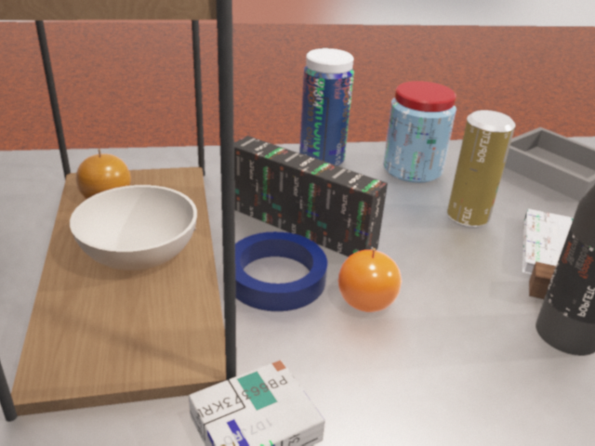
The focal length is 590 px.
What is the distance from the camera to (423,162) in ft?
2.597

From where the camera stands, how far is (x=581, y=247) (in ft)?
1.647

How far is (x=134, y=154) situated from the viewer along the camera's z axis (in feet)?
2.773

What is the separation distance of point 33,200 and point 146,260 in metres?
0.253

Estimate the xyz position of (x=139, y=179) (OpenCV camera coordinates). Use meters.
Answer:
(-0.202, -0.056, 0.759)

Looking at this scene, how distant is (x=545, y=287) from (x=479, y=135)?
181 mm

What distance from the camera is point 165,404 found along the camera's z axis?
1.574 feet

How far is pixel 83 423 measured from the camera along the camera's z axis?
18.15 inches

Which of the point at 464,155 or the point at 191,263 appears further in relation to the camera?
the point at 464,155

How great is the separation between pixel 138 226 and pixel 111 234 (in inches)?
1.25

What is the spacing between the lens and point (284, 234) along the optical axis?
65.1cm

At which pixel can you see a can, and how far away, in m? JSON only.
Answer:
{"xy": [480, 167], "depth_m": 0.678}

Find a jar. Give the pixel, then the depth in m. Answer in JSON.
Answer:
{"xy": [419, 131], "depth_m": 0.768}

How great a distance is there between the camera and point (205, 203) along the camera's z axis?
717 millimetres

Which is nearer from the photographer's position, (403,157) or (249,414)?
(249,414)

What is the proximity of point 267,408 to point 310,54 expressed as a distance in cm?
48.9

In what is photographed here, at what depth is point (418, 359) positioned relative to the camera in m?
0.536

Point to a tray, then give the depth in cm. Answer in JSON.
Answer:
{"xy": [560, 156], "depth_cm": 90.1}

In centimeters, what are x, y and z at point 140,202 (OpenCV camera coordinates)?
(-17.4, -2.3, 65.7)

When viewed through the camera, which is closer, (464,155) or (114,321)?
(114,321)
